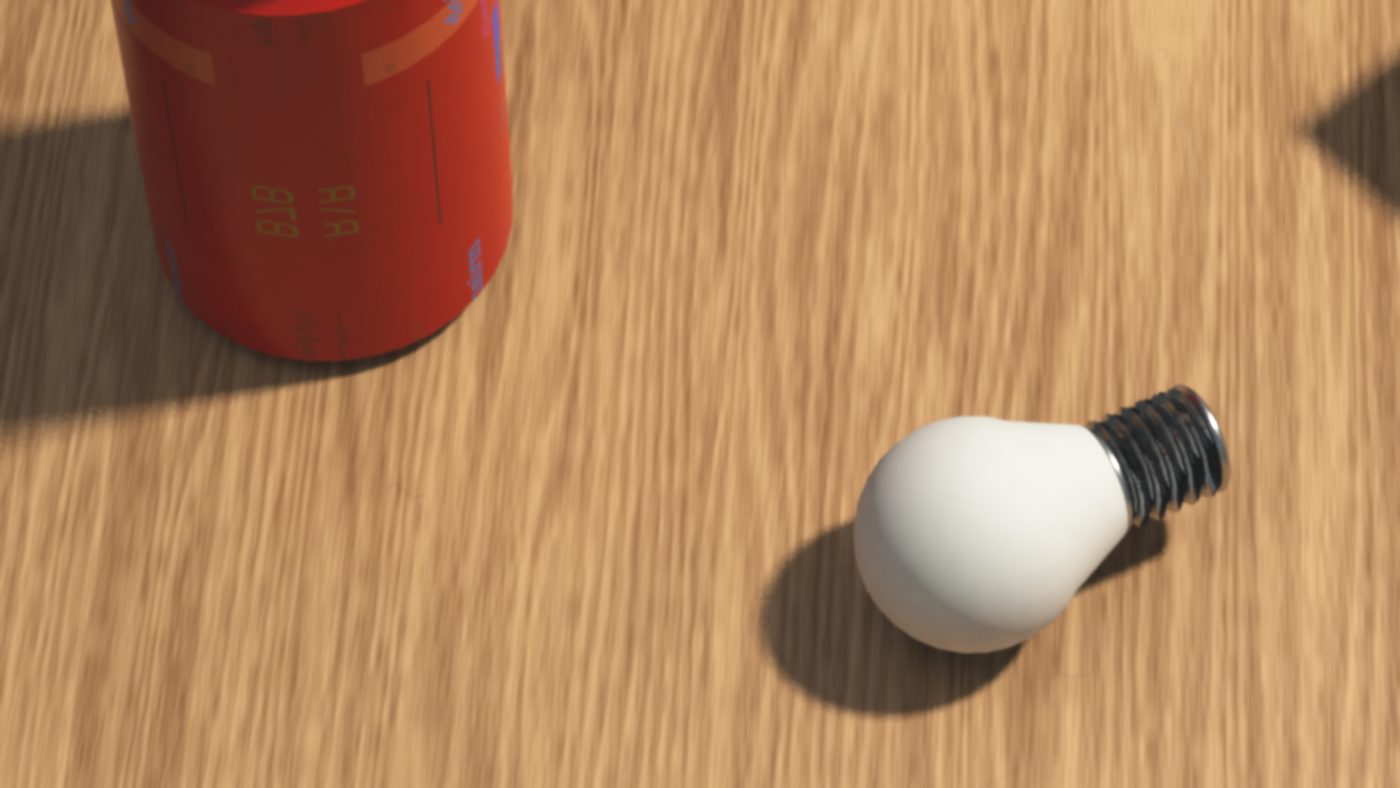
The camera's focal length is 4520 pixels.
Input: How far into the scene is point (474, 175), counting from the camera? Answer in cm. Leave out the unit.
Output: 98.9
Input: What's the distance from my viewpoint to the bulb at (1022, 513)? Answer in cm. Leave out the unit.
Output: 94.4
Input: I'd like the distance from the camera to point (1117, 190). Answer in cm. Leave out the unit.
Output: 104.8
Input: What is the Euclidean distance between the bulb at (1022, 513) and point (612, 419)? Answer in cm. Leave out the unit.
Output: 11.3
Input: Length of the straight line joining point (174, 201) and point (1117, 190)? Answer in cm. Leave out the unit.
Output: 22.0
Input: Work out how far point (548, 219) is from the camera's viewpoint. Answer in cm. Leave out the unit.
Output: 104.4
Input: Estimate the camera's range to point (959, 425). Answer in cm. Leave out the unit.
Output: 95.8
